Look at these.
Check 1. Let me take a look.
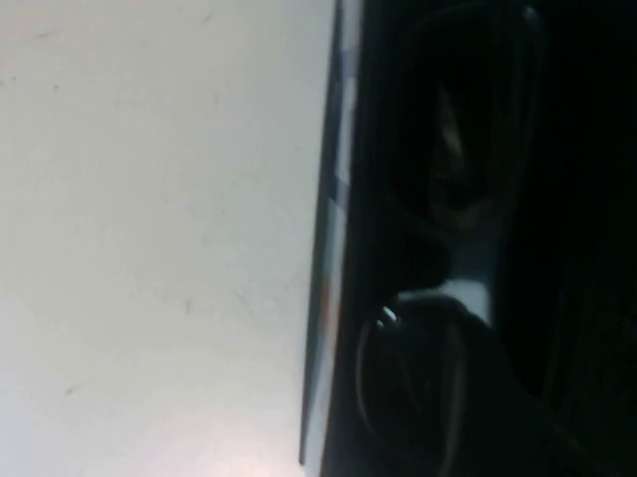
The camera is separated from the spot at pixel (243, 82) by 16.6 cm.
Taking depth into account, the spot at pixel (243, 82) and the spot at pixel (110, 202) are 5.0 cm apart.
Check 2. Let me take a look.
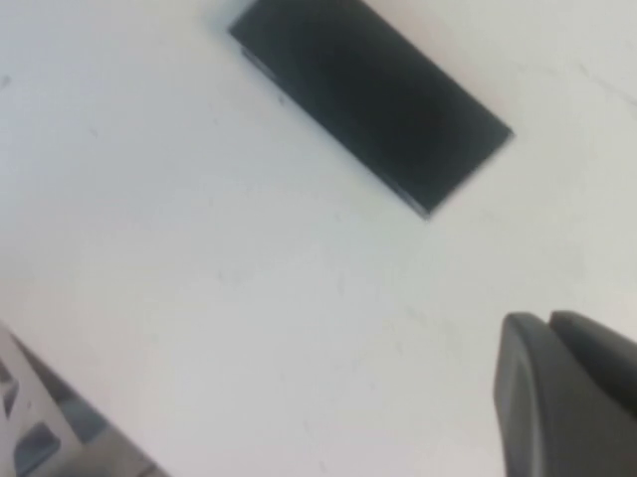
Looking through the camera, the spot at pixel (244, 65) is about 42.0 cm away.
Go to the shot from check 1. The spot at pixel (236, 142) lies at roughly 16.9 cm from the camera.
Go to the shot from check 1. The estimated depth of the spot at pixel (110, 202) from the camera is 17.0 cm.
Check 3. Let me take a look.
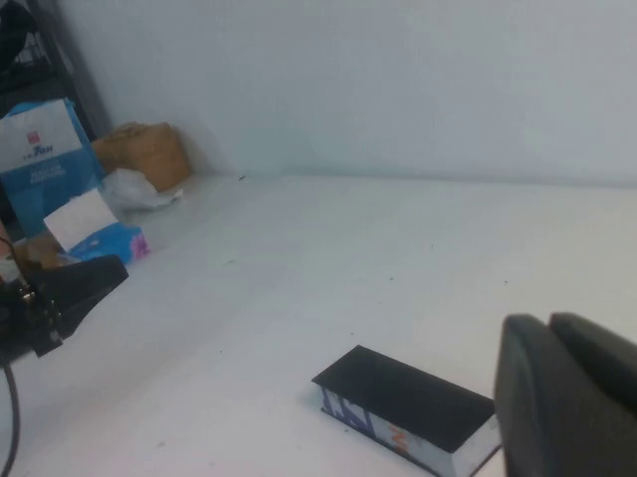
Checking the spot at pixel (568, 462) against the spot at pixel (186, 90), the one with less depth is the spot at pixel (568, 462).
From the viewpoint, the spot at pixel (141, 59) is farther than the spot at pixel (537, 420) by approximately 129.3 cm.
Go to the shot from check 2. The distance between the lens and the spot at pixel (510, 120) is 38.5 cm.
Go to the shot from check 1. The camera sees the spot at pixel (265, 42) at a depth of 16.5 cm.
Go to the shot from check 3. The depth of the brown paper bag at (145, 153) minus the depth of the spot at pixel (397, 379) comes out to 83.7 cm.
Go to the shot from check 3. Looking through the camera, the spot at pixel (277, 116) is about 117.8 cm away.
